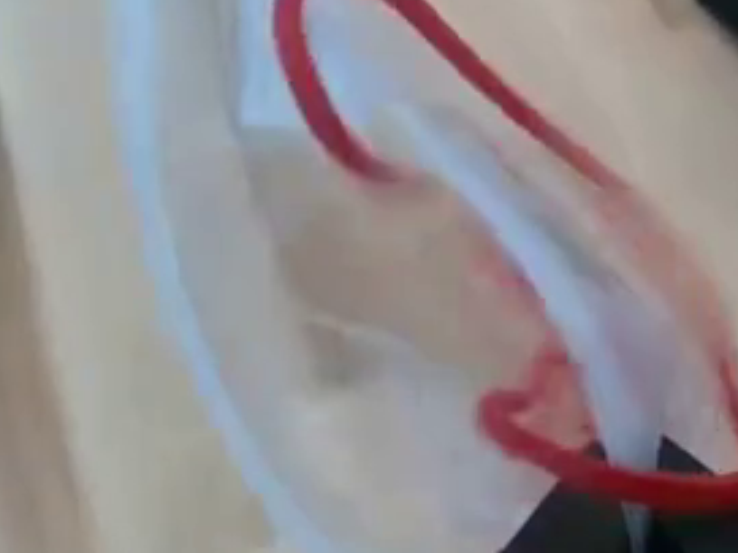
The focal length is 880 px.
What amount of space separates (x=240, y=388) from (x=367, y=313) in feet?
0.133

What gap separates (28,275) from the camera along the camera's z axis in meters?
0.288

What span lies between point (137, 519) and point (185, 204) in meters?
0.097

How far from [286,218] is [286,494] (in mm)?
86

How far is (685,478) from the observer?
0.269 feet

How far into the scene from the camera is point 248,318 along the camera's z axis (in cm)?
26.3

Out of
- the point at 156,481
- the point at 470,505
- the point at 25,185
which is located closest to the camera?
the point at 470,505

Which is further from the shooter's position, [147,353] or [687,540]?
[147,353]

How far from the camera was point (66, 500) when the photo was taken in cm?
24.9

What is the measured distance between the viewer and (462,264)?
0.255m

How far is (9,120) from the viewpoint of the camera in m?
0.321

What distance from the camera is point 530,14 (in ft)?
0.952

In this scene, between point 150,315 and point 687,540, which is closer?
point 687,540

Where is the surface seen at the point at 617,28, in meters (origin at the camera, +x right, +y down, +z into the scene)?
(0.080, -0.080, 0.279)

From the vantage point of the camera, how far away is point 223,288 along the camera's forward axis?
0.270m

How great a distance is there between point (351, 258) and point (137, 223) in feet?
0.228

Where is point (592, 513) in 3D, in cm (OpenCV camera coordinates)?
(2.0, 2.2, 7.7)

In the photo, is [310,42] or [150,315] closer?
[150,315]

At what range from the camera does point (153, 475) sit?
0.246m

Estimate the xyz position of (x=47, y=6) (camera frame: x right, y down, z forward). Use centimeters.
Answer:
(-11.0, -9.5, 34.4)

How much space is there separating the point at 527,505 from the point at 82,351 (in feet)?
0.446

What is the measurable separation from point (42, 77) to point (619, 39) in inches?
7.67

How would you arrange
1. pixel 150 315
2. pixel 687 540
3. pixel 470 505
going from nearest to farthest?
1. pixel 687 540
2. pixel 470 505
3. pixel 150 315
